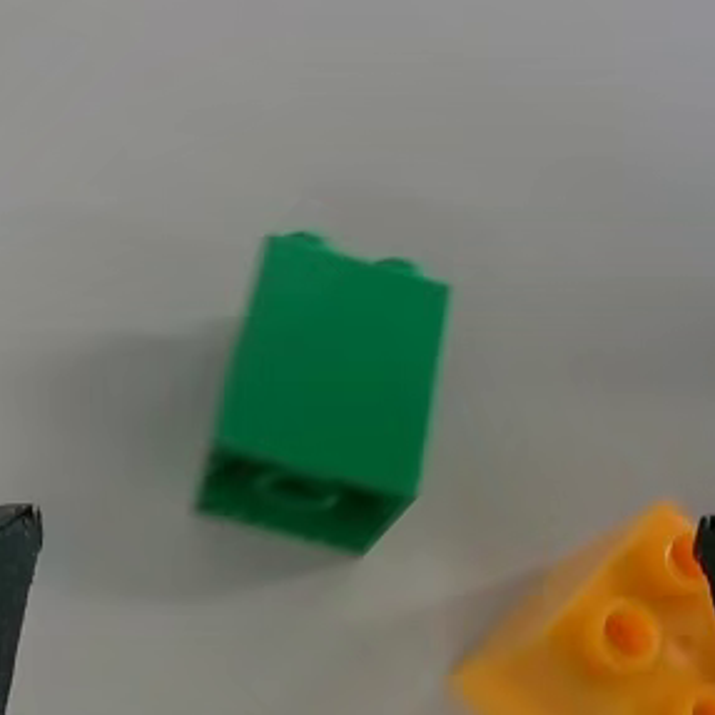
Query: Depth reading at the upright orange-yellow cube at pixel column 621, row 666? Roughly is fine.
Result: approx. 0.13 metres
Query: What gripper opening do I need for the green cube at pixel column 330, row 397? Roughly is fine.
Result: approx. 0.03 metres
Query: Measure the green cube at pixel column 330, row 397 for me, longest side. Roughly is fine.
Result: approx. 0.05 metres
